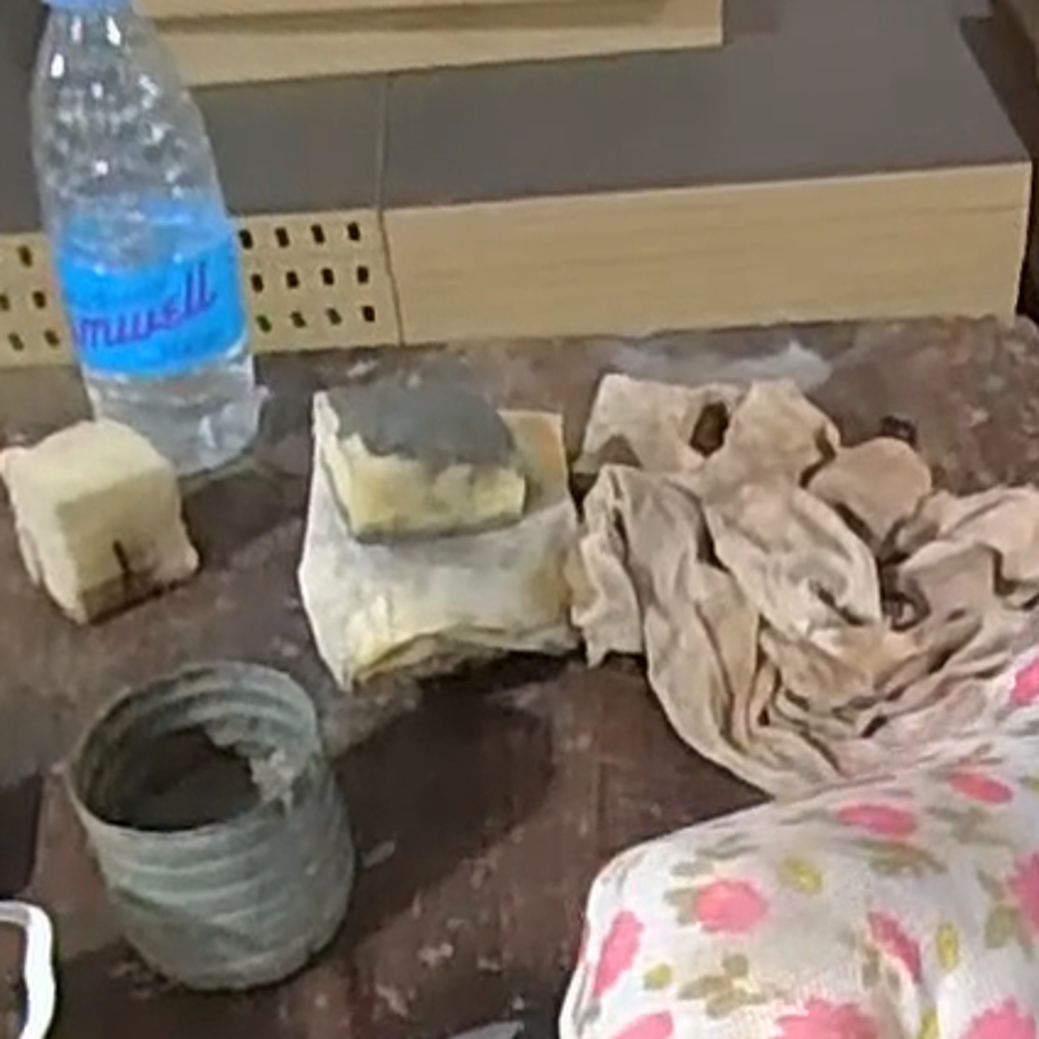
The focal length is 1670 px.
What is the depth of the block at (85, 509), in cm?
64.5
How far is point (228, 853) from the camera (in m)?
0.476
